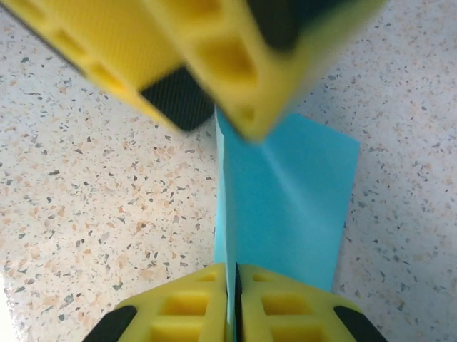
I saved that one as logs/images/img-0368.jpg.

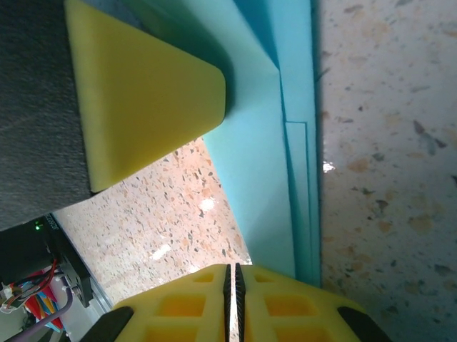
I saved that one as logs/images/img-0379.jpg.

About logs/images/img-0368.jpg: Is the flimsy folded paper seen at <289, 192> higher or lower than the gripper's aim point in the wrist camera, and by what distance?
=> up: 0.4 cm
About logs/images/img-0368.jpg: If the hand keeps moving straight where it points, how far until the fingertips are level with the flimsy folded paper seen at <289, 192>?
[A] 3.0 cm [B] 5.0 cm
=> B
